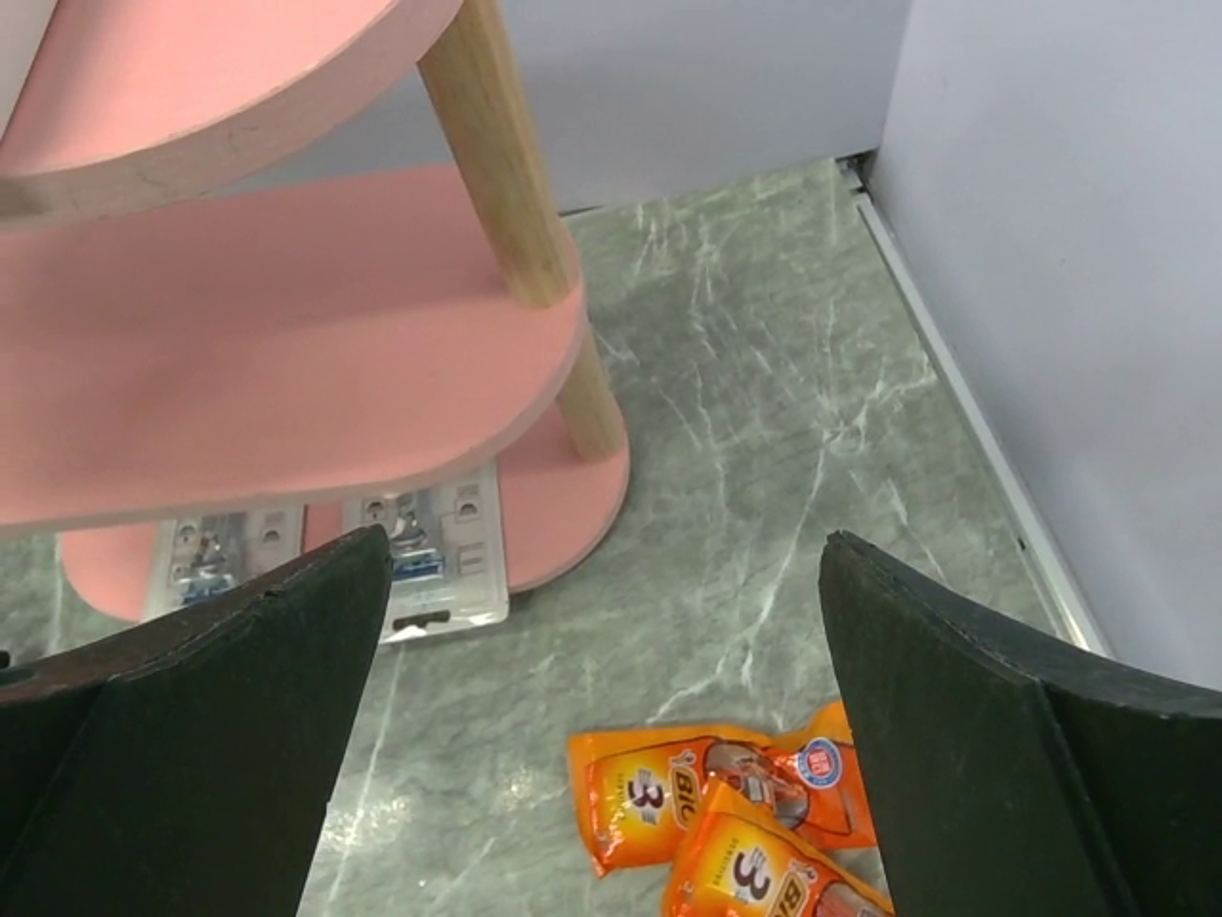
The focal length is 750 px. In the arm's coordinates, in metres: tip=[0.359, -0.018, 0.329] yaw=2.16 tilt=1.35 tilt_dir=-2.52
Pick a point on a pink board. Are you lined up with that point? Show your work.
Pink board: pixel (308, 342)
Going straight down, the gripper lands at: (695, 736)
Offset right in the picture ≈ -0.160 m
Offset up in the picture ≈ 0.149 m
Picture right, in the arm's axes = (cos(yaw), sin(yaw)) = (cos(2.16), sin(2.16)) = (-0.556, 0.831)
Picture up, in the arm's axes = (-sin(yaw), cos(yaw)) = (-0.831, -0.556)
Move = offset right × picture right + offset up × picture up = -0.160 × (-0.556, 0.831) + 0.149 × (-0.831, -0.556) = (-0.035, -0.216) m
New position = tip + move = (0.359, -0.018) + (-0.035, -0.216) = (0.324, -0.234) m
Distance to move = √((-0.035)² + (-0.216)²) = 0.219 m
Lined up (within 0.02 m)? 0.219 ≥ 0.02, so no
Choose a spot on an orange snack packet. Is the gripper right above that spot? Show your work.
Orange snack packet: pixel (638, 778)
Going straight down, the gripper lands at: (695, 736)
Offset right in the picture ≈ -0.032 m
Offset up in the picture ≈ -0.022 m
Picture right, in the arm's axes = (cos(yaw), sin(yaw)) = (cos(2.16), sin(2.16)) = (-0.556, 0.831)
Picture up, in the arm's axes = (-sin(yaw), cos(yaw)) = (-0.831, -0.556)
Move = offset right × picture right + offset up × picture up = -0.032 × (-0.556, 0.831) + (-0.022) × (-0.831, -0.556) = (0.036, -0.014) m
New position = tip + move = (0.359, -0.018) + (0.036, -0.014) = (0.395, -0.032) m
Distance to move = √(0.036² + (-0.014)²) = 0.039 m
Lined up (within 0.02 m)? 0.039 ≥ 0.02, so no
